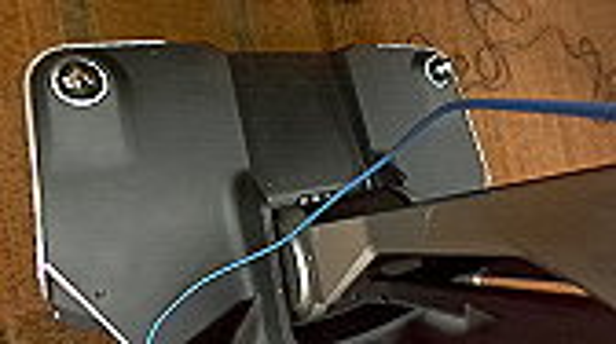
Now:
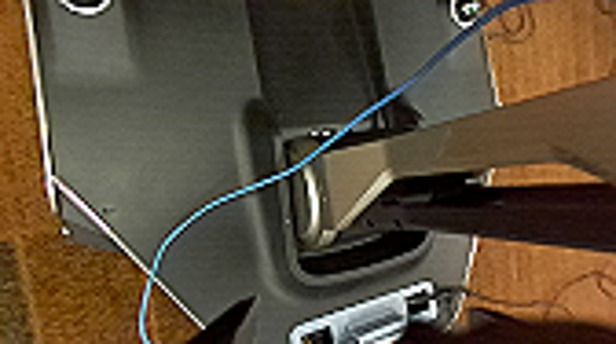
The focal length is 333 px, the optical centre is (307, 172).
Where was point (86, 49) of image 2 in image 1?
[82, 137]
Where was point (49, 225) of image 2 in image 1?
[42, 301]
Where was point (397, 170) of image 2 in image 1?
[379, 247]
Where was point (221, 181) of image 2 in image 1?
[213, 254]
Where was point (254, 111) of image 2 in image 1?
[243, 183]
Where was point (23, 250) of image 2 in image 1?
[16, 331]
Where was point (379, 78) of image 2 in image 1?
[364, 141]
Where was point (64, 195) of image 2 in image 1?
[56, 283]
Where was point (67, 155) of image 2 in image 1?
[60, 240]
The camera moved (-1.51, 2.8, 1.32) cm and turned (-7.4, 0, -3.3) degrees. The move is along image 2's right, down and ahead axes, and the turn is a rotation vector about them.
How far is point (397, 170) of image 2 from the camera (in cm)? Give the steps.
Match in image 1: (379, 247)
Lens distortion: small
Corrected for the turn = (379, 247) rotated by (7.4, 0, 3.3) degrees = (374, 207)
Shift in y = 207 − 170 = 37 px
Pixels from centre = 207 − 172 = 35 px
Depth = (focal length × move down − pixels from centre × move ahead) ÷ shift = (333 × 2.8 − 35 × 1.32) ÷ 37 = (932.4 − 46.2) ÷ 37 = 886.2 ÷ 37 = 24.0 cm
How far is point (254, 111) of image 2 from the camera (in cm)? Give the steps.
Match in image 1: (243, 183)
Lens distortion: small
Corrected for the turn = (243, 183) rotated by (7.4, 0, 3.3) degrees = (243, 136)
Shift in y = 136 − 111 = 25 px
Pixels from centre = 136 − 172 = -36 px
Depth = (focal length × move down − pixels from centre × move ahead) ÷ shift = (333 × 2.8 − (-36) × 1.32) ÷ 25 = (932.4 − (-47.52)) ÷ 25 = 979.92 ÷ 25 = 39.2 cm
